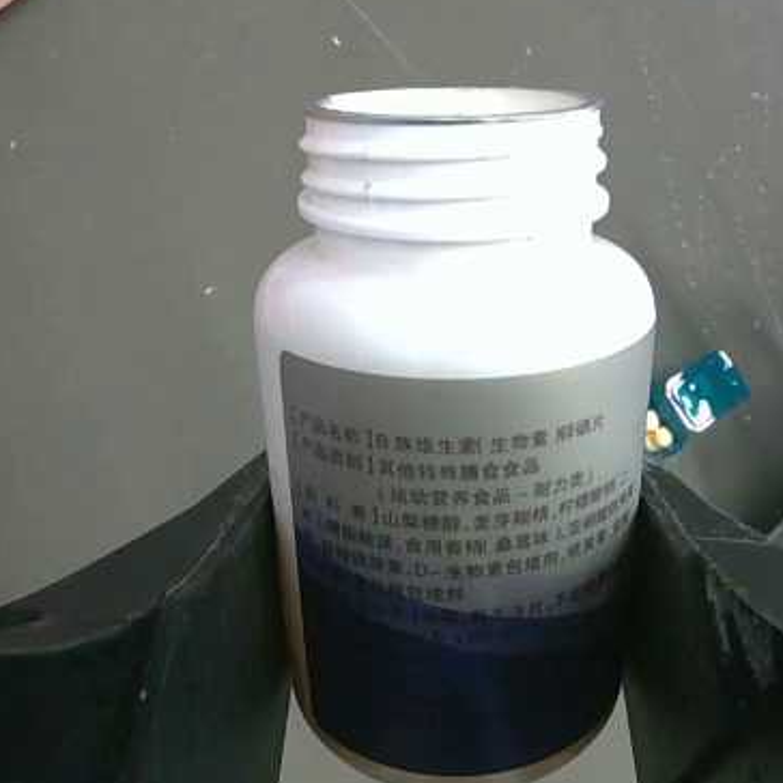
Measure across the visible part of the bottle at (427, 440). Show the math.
Real size ≈ 4.6 cm
Edges: (267, 440), (642, 440)
Apparent size = 642 - 267 = 375 px
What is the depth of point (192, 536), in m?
0.098
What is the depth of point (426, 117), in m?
0.084
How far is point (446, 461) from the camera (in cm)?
9.0
